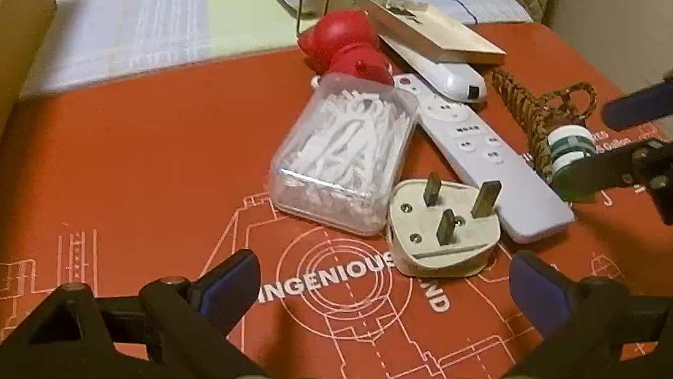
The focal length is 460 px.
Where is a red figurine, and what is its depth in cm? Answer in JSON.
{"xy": [342, 42], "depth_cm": 28.1}
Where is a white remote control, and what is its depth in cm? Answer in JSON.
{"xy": [529, 211], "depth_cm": 21.3}
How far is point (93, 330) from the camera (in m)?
0.067
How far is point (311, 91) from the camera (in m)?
0.292
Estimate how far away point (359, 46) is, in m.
0.279
